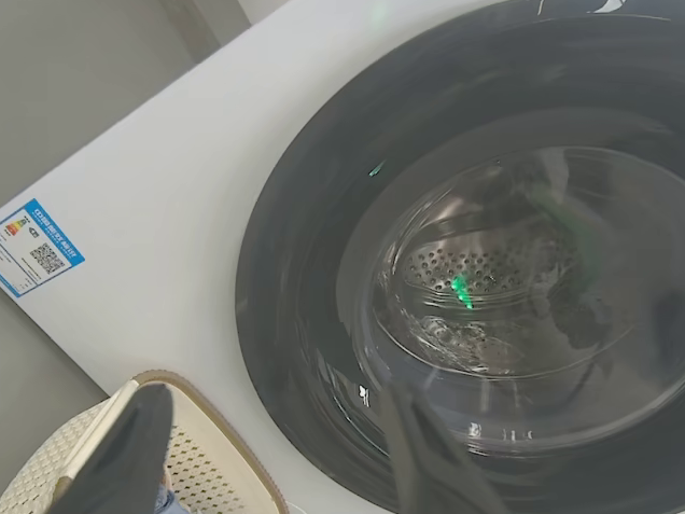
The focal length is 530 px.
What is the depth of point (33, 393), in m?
0.531
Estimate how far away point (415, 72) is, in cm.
31.6
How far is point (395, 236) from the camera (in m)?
0.425
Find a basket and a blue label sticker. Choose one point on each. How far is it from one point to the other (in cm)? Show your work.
Basket: at (218, 476), depth: about 59.4 cm
Blue label sticker: at (26, 250), depth: about 47.9 cm
Gap across the image: about 28.8 cm
Depth gap = 59.4 - 47.9 = 11.5 cm
Total distance = sqrt(gap across the image^2 + depth gap^2) = sqrt(28.8^2 + 11.5^2) = 31.0 cm
